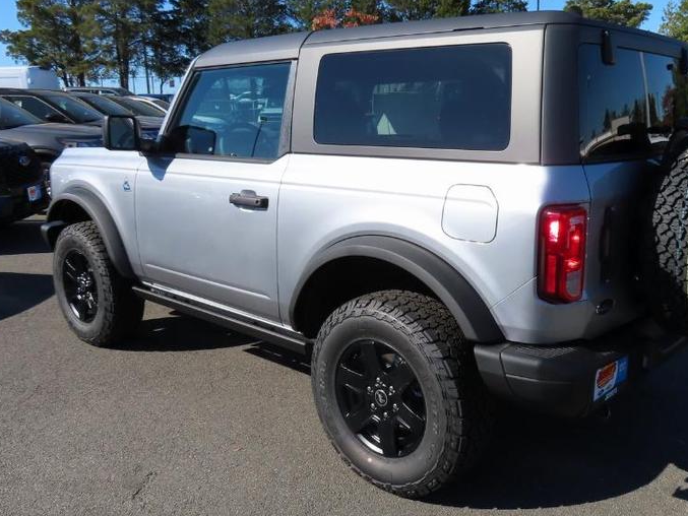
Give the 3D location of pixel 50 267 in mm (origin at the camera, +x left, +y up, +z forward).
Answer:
(2861, -89, 6874)

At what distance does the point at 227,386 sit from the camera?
13.2ft

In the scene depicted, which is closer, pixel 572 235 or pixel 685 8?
pixel 572 235

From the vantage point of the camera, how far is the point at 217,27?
49.1 metres

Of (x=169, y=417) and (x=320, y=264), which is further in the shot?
(x=169, y=417)

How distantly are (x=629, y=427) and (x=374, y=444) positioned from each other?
1.39 meters

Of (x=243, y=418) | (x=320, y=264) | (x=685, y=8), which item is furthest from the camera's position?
(x=685, y=8)

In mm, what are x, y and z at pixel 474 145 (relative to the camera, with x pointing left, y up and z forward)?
(-500, 432, 2573)

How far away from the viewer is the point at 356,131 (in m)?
3.01

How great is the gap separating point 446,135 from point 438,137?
0.04 metres

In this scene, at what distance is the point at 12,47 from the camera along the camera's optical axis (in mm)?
49468

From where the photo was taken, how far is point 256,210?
3291 mm

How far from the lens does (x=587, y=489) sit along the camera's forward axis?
2885 millimetres

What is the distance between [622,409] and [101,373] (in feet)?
9.92

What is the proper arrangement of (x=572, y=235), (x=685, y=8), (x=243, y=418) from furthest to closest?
(x=685, y=8), (x=243, y=418), (x=572, y=235)

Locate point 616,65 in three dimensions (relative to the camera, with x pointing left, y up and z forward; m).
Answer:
(-1.12, 0.79, 2.71)

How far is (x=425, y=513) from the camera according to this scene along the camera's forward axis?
9.05 feet

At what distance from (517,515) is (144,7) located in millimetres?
49381

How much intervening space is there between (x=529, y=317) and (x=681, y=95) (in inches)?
67.8

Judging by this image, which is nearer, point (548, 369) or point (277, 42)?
point (548, 369)

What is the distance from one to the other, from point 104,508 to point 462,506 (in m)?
1.45

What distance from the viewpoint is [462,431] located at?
8.50ft

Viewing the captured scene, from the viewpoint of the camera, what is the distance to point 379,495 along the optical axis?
9.52 ft
